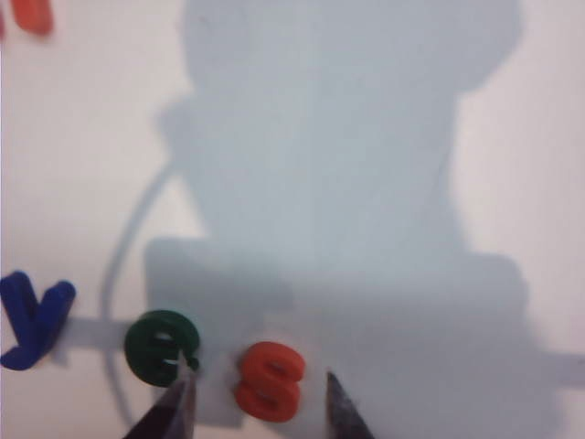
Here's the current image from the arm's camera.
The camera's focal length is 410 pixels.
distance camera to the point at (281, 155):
11.3 cm
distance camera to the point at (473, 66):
10.2 cm
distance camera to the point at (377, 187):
11.2 cm
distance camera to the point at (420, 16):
10.1 cm
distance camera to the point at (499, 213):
11.1 cm
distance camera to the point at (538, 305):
11.6 cm
